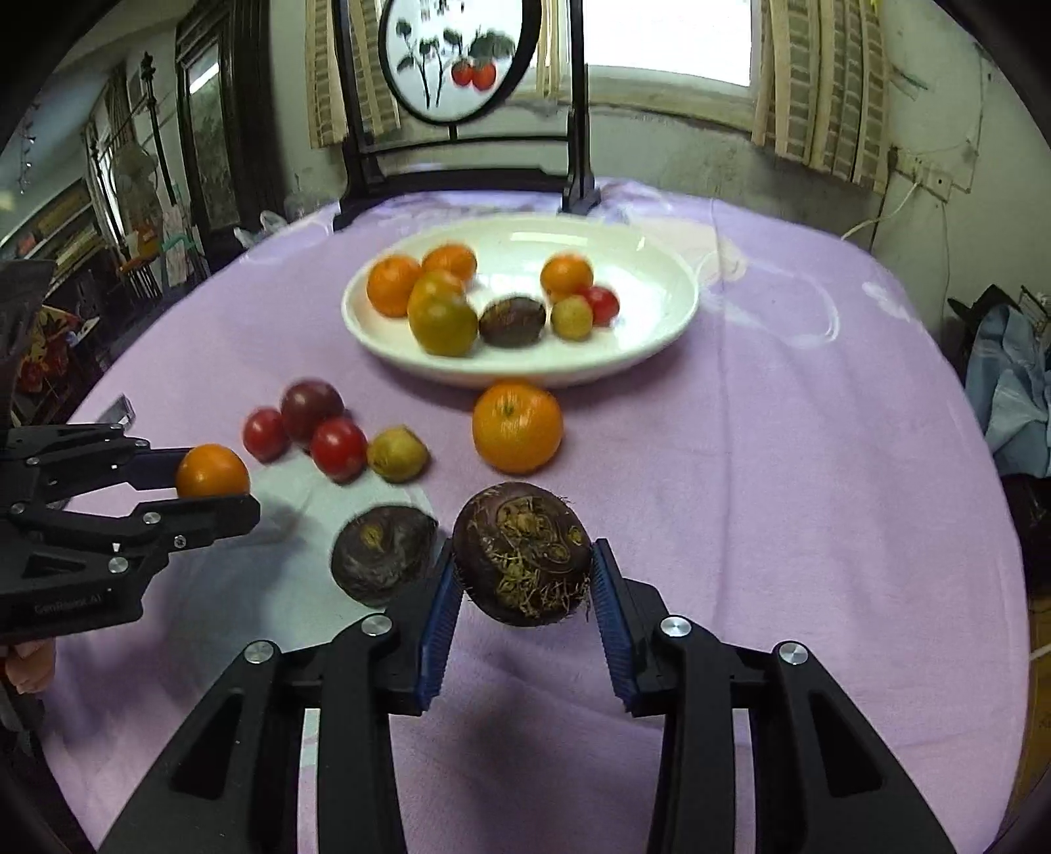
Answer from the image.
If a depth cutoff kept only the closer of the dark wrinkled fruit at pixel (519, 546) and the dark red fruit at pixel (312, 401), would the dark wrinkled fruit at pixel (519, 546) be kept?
Yes
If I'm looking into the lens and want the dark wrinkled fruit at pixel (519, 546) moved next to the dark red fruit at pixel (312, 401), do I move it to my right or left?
Right
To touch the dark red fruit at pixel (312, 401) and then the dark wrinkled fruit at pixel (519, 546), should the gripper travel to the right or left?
Right
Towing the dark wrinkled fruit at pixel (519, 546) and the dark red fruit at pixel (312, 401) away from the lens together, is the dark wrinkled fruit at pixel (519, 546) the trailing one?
Yes
